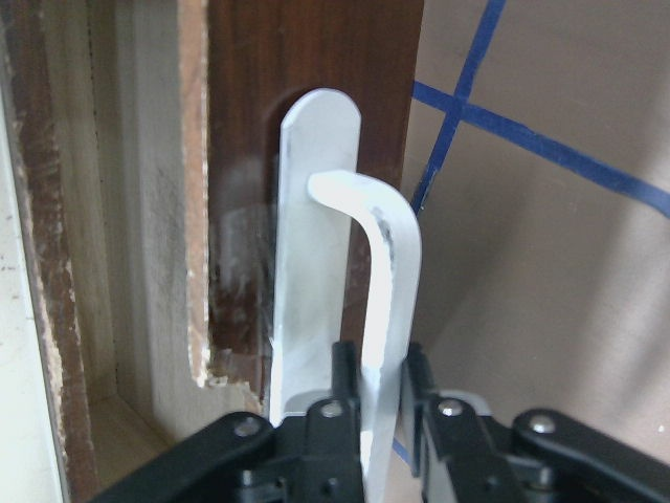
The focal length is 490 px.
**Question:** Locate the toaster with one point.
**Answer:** no toaster in this image

